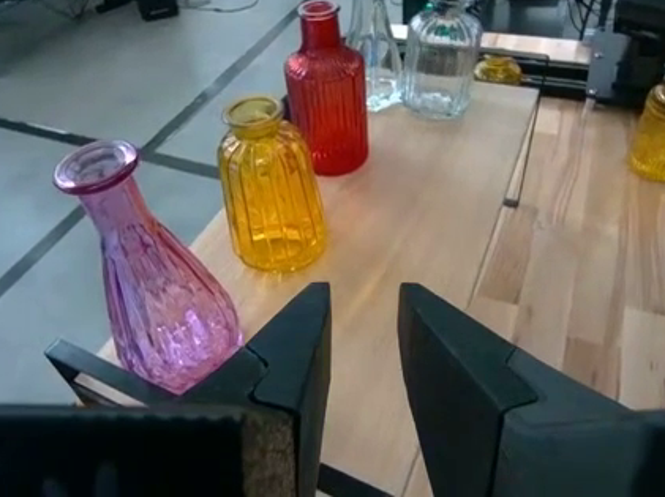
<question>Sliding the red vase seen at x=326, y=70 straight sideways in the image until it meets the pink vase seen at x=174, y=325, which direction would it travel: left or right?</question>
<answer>left</answer>
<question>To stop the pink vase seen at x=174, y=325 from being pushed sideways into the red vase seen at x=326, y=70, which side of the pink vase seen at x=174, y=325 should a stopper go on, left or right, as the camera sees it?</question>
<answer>right</answer>
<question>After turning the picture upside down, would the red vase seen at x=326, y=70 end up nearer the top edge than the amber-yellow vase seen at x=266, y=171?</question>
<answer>no</answer>
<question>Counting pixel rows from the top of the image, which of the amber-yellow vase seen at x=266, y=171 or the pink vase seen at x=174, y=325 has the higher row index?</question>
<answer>the pink vase</answer>
